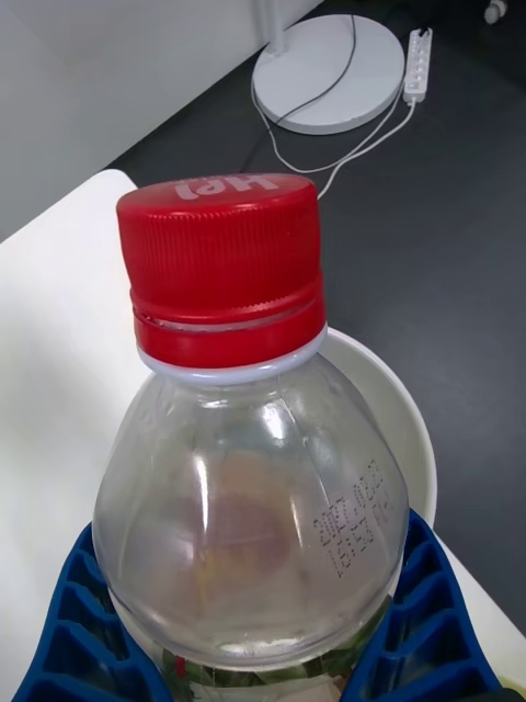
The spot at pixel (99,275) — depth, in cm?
63.4 centimeters
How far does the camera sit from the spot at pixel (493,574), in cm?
102.1 centimeters
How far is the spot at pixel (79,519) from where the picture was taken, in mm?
518 millimeters
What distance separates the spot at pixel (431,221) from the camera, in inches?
55.2 inches
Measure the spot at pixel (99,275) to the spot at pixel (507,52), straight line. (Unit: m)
1.845 meters
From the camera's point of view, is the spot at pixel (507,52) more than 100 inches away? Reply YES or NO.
NO
